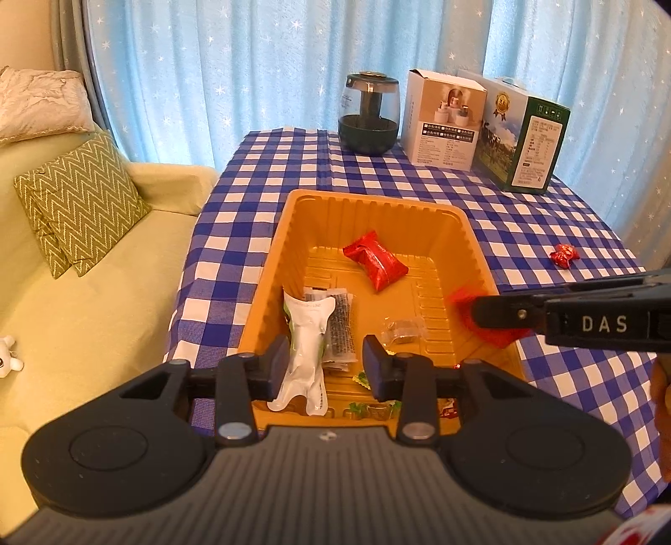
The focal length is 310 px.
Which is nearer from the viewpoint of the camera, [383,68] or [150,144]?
[383,68]

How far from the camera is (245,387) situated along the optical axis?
0.08 meters

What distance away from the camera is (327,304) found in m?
0.28

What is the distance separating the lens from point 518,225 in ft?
1.46

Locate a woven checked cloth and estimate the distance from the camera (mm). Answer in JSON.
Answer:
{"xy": [545, 218], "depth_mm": 468}

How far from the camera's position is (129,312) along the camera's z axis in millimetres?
689

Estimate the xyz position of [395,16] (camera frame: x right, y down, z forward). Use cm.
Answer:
(18.4, -67.3, 63.3)

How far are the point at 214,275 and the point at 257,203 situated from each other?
0.511ft

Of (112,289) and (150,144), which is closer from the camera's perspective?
(112,289)

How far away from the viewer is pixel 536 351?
10.91 inches

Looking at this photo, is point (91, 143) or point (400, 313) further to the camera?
point (91, 143)

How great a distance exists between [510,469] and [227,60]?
40.51 inches

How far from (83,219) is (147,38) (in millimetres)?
651

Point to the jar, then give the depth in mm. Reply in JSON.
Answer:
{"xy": [367, 112], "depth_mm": 568}

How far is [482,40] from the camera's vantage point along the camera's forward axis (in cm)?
55.0

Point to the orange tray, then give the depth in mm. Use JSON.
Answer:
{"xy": [473, 247], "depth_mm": 302}

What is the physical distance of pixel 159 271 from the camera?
2.626 feet

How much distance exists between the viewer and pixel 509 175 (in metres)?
0.51

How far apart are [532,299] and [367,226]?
0.819 feet

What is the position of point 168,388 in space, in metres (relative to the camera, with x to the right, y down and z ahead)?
(-0.043, 0.034, 0.073)
